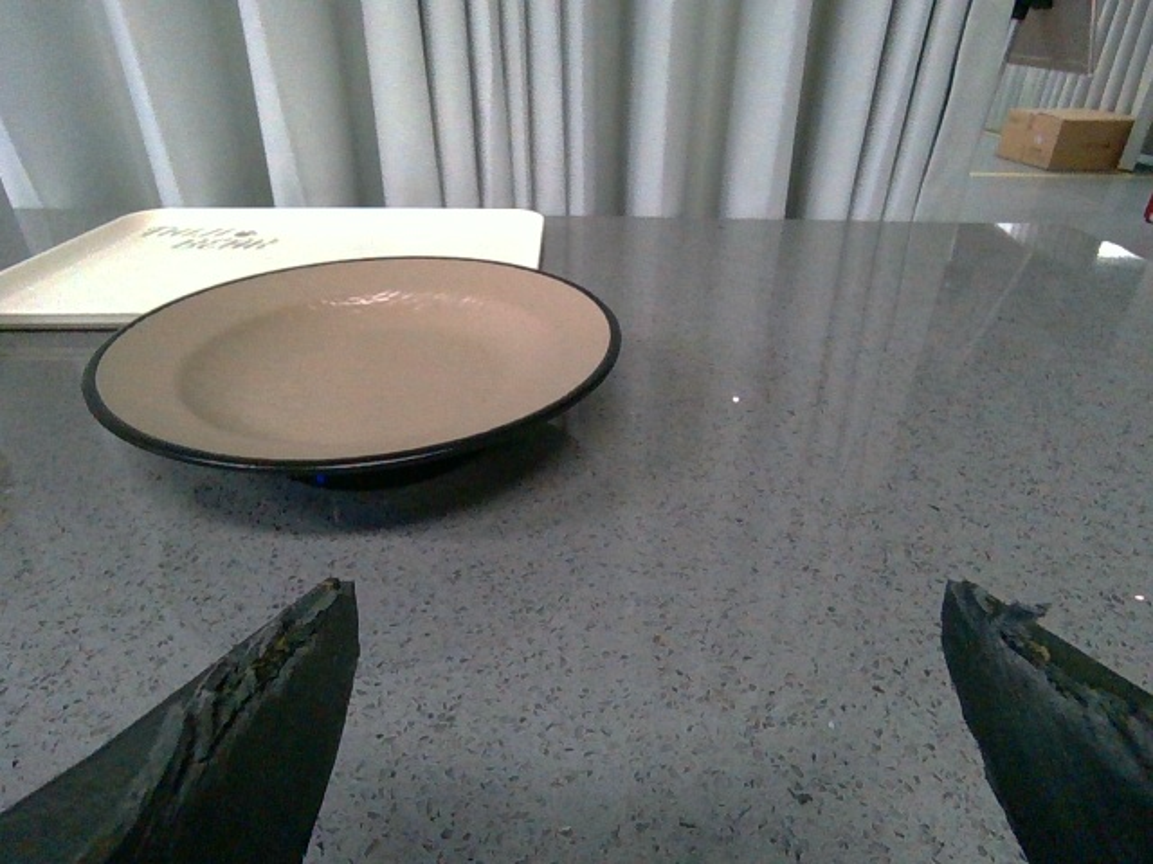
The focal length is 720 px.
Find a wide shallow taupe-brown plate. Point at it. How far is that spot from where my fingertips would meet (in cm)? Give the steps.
Where the fingertips would meet: pixel (633, 601), depth ≈ 10.0 cm
Wide shallow taupe-brown plate: pixel (370, 364), depth ≈ 36.1 cm
Forward = object depth - fingertip depth = 36.1 - 10.0 = 26.1 cm
Right of the fingertips ≈ -11.2 cm
Down from the fingertips ≈ -6.1 cm
Distance = √(forward² + right² + down²) = √(26.1² + (-11.2)² + (-6.1)²) = 29.0 cm
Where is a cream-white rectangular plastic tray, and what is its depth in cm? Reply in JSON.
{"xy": [146, 260], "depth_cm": 56.2}
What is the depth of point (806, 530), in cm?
28.0
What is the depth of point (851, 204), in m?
0.71
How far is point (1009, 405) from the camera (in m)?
0.37
